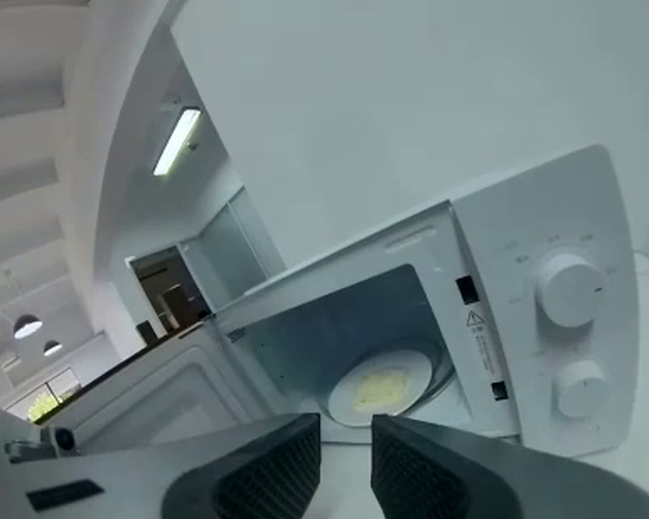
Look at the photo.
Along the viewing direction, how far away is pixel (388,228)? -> The z-distance from the camera to pixel (388,228) is 18.7 cm.
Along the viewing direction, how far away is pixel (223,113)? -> The z-distance from the camera to pixel (223,113) is 75.3 cm.
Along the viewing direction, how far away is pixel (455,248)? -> The z-distance from the camera to pixel (455,248) is 16.7 cm.
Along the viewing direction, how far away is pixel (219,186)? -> The z-distance from the camera to pixel (219,186) is 366.1 cm.
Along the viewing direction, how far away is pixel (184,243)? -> The z-distance from the camera to pixel (184,243) is 430.8 cm.
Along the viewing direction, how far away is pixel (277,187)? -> The z-distance from the camera to pixel (277,187) is 72.9 cm.
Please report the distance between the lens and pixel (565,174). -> The camera's distance to pixel (565,174) comes out to 9.9 cm.
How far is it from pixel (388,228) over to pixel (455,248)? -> Measured in 3D, the distance from pixel (388,228) to pixel (455,248) is 5.1 cm.
